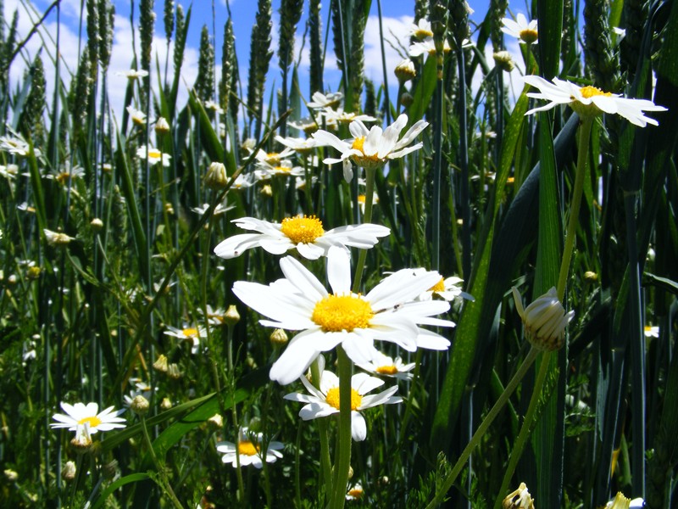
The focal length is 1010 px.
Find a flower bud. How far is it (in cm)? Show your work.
Position in the image: (544, 320)
Edge pixels: (514, 287), (558, 348)
Apparent span = sqrt((558 - 514)^2 + (348 - 287)^2) = 75 px
True span ≈ 1.2 cm
Distance = focal length * true span / apparent span = 1010 * 1.2 / 75 = 16.2 cm
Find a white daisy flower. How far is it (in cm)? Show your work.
Position in the image: (343, 312)
Edge pixels: (236, 295), (452, 322)
Apparent span = sqrt((452 - 236)^2 + (322 - 295)^2) = 218 px
True span ≈ 3.5 cm
Distance = focal length * true span / apparent span = 1010 * 3.5 / 218 = 16.2 cm
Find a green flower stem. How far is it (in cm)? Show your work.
Position in the image: (575, 204)
Edge pixels: (561, 300), (588, 117)
Apparent span = sqrt((588 - 561)^2 + (300 - 117)^2) = 185 px
True span ≈ 3.1 cm
Distance = focal length * true span / apparent span = 1010 * 3.1 / 185 = 16.9 cm
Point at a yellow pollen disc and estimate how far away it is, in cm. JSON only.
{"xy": [341, 313], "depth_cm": 16.0}
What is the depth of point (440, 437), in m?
0.212
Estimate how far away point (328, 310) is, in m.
0.161
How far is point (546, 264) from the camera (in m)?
0.190
